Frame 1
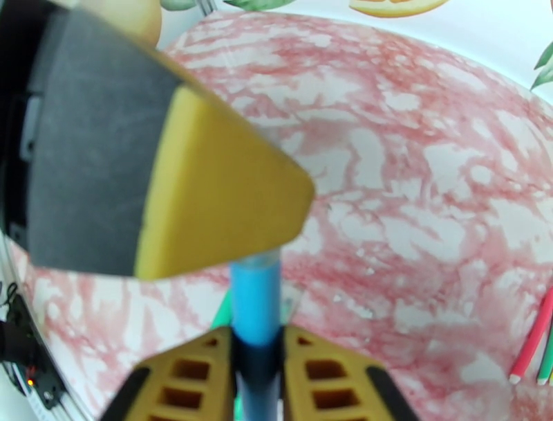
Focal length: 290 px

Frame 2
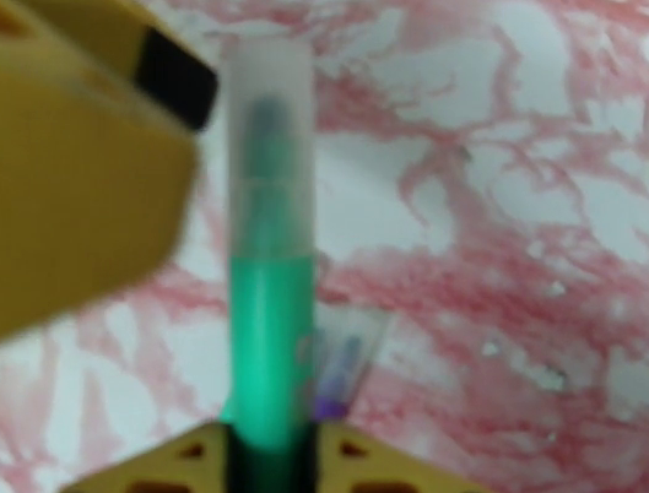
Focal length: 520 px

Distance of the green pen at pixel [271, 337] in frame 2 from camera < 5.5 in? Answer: yep
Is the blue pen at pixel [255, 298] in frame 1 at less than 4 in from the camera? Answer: yep
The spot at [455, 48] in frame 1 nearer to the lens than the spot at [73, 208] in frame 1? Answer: nope
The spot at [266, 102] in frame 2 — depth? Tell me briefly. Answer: It's about 3.2 in away.
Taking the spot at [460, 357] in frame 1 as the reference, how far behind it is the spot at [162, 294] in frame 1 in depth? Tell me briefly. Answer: That's about 4.0 in.
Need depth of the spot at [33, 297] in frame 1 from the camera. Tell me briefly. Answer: About 12.3 in.
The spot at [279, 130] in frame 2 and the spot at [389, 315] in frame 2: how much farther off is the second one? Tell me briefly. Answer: Around 5.0 in deeper.
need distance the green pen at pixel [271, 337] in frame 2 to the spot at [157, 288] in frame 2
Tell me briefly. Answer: Roughly 6.8 in.
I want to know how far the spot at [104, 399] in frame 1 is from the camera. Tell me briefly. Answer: Roughly 8.6 in from the viewpoint.
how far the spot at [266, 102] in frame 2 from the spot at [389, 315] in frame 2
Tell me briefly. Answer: My estimate is 5.6 in.
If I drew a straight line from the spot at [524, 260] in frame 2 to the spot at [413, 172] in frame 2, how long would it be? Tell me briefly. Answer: 2.5 in or so.
